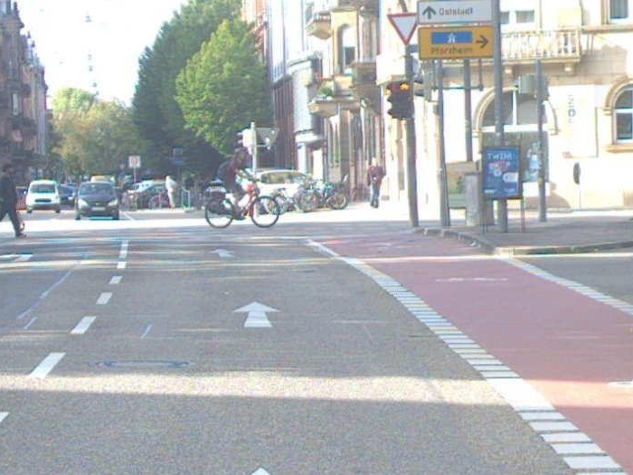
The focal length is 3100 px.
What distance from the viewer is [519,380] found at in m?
21.3

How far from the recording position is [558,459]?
1566 centimetres

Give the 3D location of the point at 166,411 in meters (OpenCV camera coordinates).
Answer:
(-0.89, 1.03, 18.49)

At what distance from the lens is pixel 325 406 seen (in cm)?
1895

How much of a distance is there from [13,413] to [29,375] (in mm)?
3330

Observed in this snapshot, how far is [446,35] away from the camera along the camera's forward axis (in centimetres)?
5979

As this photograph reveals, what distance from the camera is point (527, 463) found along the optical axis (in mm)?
15603

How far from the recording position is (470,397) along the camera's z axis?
1968 cm

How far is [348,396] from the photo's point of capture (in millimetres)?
19830

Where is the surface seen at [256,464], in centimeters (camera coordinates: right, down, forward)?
(-30, 113, 1556)

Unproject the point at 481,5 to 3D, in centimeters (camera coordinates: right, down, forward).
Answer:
(321, -446, 6010)

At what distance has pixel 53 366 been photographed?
22.6 meters

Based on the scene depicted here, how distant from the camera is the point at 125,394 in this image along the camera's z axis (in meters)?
20.0
